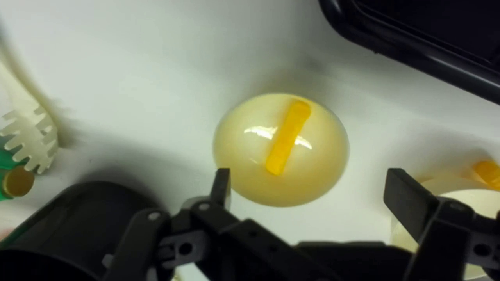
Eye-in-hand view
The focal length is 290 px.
Operator: Is it untrue that the cream pasta server is not right of the orange-yellow bar?
Robot: no
Operator: If you trim the photo inward from its right edge, which gets cut off first, the cream pasta server or the orange-yellow bar?
Robot: the orange-yellow bar
Operator: If this photo were rotated 180 degrees, would the black tray near x=410, y=50 end up left of centre?
Robot: yes
Operator: Would turning the camera right swing it toward or away from the black tray near x=410, y=50?
Robot: toward
